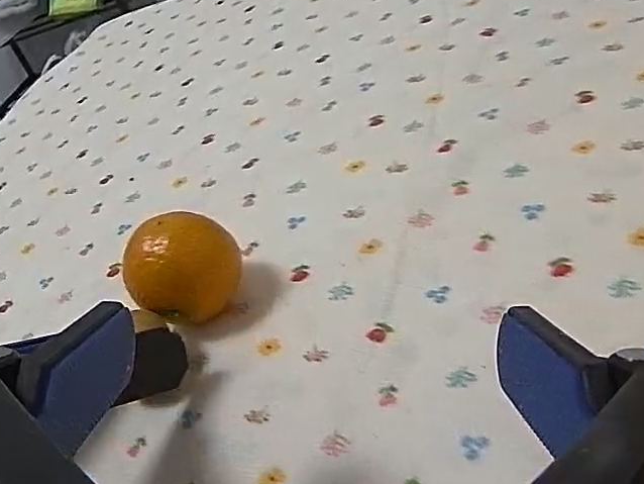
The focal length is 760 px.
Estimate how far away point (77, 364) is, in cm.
11.7
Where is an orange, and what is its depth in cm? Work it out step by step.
Location: (182, 259)
Edges: (126, 245), (238, 283)
Apparent size = sqrt((238 - 126)^2 + (283 - 245)^2) = 118 px
Physical size: about 3.8 cm
Distance = focal length * physical size / apparent size = 760 * 3.8 / 118 = 24.5 cm
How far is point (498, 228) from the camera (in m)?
0.231
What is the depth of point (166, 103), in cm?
41.3
